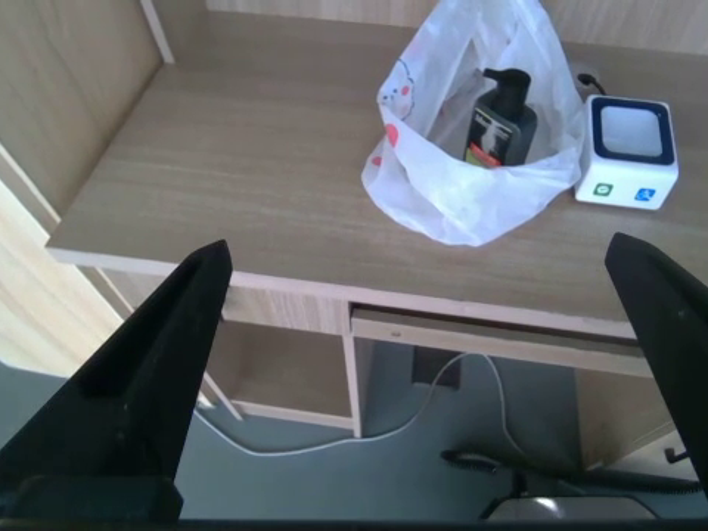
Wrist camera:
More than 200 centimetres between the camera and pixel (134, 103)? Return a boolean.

False

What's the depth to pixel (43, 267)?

65.5 centimetres

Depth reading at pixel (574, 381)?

116.2 centimetres

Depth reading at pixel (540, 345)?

56.2 centimetres

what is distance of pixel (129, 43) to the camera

63.8 centimetres

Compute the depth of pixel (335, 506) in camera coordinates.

101.9 centimetres

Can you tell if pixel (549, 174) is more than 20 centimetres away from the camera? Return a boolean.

True

